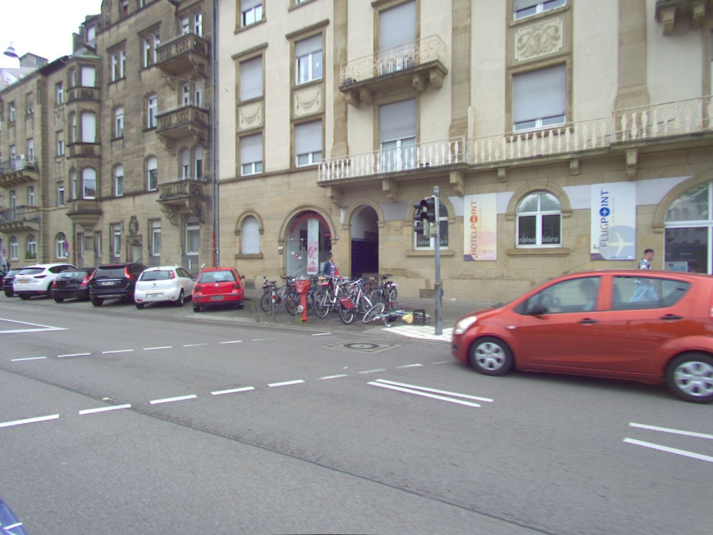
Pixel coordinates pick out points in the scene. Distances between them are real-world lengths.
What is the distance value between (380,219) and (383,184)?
3471 millimetres

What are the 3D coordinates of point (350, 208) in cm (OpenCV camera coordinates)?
(-28, -233, 1812)

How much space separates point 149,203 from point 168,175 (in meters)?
2.37

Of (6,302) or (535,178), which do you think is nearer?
(535,178)

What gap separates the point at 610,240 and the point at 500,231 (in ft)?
10.2

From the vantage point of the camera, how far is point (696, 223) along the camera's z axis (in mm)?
12681

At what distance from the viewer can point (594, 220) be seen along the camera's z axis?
13707 millimetres

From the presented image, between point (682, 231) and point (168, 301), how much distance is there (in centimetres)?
1621

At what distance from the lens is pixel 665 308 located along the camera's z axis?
19.2 feet

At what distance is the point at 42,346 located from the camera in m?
8.63

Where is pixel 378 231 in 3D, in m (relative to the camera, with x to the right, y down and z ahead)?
(0.84, -1.35, 17.41)

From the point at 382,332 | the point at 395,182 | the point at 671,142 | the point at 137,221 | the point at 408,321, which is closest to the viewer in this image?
the point at 382,332

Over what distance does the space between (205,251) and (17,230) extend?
67.9ft

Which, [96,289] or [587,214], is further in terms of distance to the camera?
[96,289]

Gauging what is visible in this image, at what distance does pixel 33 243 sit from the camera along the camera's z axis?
34.0 meters

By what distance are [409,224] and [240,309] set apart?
6874mm

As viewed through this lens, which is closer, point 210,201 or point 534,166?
point 534,166

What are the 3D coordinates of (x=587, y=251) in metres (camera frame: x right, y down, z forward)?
(6.90, -0.47, 13.81)

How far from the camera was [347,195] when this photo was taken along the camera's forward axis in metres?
18.2

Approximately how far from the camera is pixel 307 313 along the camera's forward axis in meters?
12.1

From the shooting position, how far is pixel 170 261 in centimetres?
2441

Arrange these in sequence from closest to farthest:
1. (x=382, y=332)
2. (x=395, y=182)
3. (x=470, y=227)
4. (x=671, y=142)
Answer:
(x=382, y=332) < (x=671, y=142) < (x=470, y=227) < (x=395, y=182)

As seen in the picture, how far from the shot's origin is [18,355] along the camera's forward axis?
759 cm
